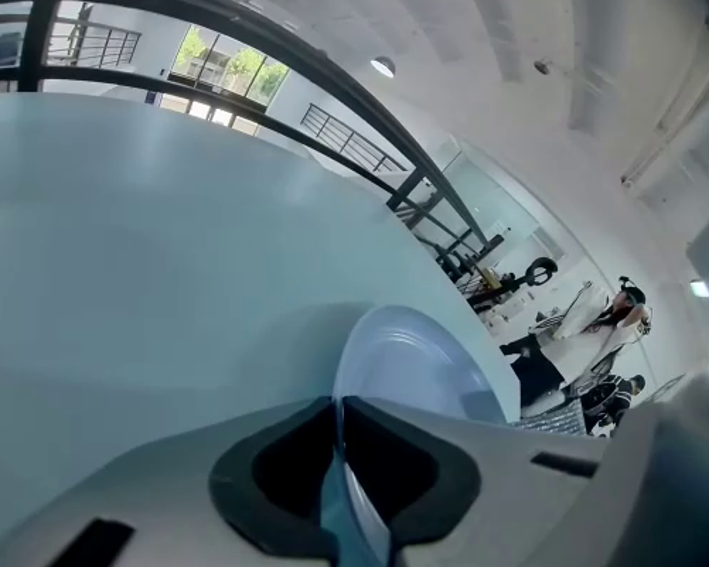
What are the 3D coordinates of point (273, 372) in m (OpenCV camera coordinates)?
(-0.054, 0.061, 0.132)

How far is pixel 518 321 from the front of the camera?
3.298m

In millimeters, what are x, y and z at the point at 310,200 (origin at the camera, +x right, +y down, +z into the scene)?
(-77, -152, 367)

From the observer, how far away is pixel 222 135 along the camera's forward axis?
33.7 centimetres

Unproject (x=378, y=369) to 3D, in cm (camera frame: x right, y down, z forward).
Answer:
(2.1, 7.3, 17.2)

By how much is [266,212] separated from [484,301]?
5.123 feet

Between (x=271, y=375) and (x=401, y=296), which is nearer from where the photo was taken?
(x=271, y=375)

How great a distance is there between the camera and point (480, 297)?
1291mm

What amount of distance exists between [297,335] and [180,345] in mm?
87

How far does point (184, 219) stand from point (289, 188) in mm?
218

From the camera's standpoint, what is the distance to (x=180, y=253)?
0.137 metres

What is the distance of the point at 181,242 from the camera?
14.4cm

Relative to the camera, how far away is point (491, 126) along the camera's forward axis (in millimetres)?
3188

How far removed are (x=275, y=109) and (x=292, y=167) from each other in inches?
302.85

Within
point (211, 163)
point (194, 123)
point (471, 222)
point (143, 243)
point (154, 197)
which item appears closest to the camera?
point (143, 243)

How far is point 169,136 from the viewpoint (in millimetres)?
222

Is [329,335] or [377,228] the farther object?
[377,228]

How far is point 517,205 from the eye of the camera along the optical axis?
4.105 meters

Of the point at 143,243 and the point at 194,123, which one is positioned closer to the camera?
the point at 143,243

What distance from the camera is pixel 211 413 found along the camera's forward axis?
9.0 cm

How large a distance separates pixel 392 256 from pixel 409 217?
12.736ft

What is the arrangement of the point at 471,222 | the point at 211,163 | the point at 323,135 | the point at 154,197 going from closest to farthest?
the point at 154,197
the point at 211,163
the point at 471,222
the point at 323,135

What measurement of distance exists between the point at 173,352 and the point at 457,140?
19.059ft
